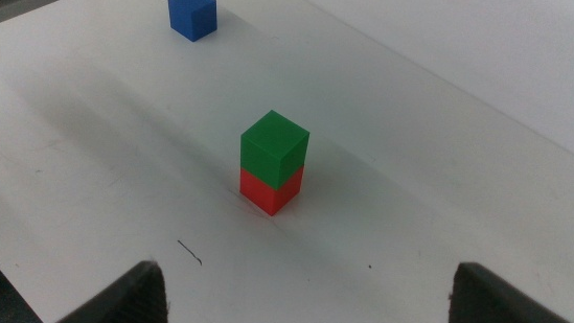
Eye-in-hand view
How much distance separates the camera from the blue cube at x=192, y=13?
about 671 mm
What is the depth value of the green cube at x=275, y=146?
about 462 mm
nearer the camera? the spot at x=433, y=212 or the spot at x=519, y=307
the spot at x=519, y=307
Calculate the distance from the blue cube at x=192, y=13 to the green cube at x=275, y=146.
about 310 mm
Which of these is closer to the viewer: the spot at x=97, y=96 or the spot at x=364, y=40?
the spot at x=97, y=96
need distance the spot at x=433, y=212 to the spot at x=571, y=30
about 276 mm
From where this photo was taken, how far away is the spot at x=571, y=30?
about 573 mm
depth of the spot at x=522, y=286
about 508 mm
